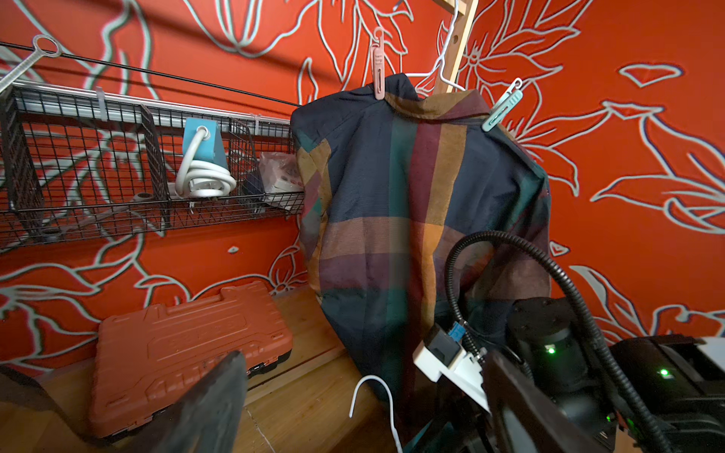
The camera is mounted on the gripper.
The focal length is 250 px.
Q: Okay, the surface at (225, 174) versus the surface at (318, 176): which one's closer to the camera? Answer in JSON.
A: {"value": "surface at (225, 174)"}
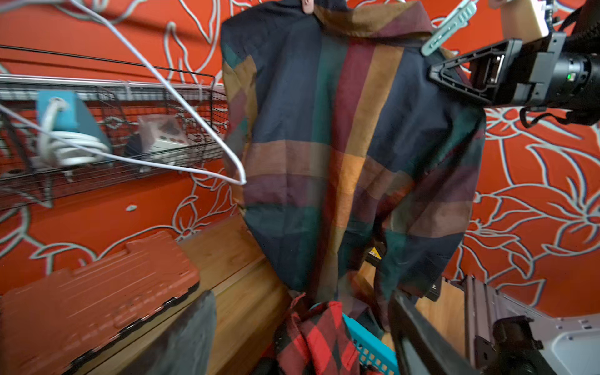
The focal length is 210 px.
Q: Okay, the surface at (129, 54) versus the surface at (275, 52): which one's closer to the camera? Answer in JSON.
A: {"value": "surface at (275, 52)"}
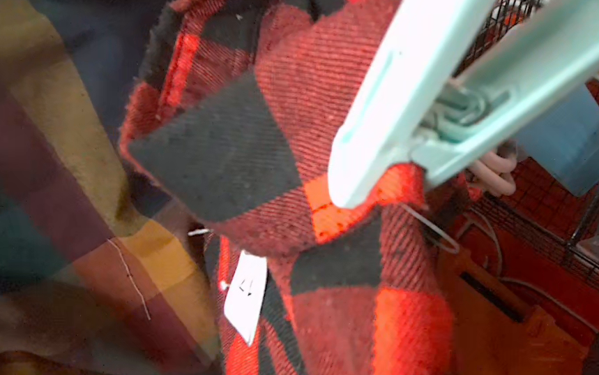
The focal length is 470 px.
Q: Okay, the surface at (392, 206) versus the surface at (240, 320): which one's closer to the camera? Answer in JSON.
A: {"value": "surface at (392, 206)"}
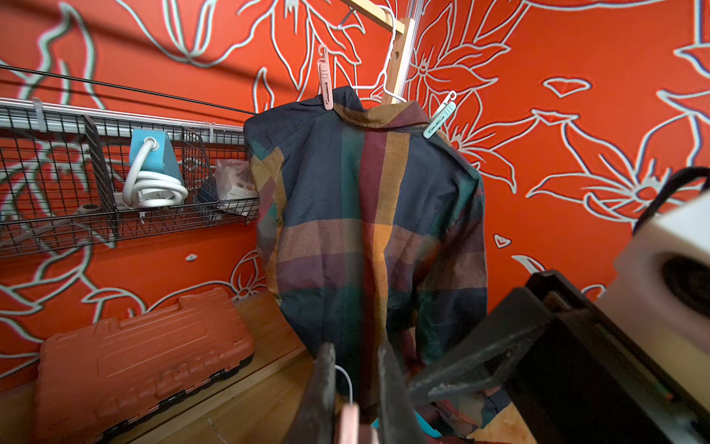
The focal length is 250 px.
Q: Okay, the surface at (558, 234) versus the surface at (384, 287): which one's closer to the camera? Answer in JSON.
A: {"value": "surface at (384, 287)"}
